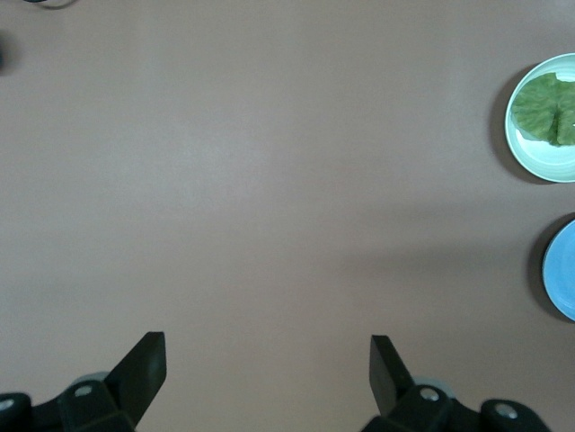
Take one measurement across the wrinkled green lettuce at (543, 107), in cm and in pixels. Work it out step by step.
Real size ≈ 10.1 cm
Opposite edges: (543, 75), (543, 139)
Size in pixels = 139 − 75 = 64 px
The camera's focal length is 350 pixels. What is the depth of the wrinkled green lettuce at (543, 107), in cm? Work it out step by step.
Depth = focal length × real size ÷ size in pixels = 350 × 10.1 ÷ 64 = 55.2 cm
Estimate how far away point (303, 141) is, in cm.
59.1
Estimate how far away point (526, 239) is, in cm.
58.9
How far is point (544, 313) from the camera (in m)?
0.600
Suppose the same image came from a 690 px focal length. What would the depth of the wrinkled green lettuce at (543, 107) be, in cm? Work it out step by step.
Depth = focal length × real size ÷ size in pixels = 690 × 10.1 ÷ 64 = 108.9 cm
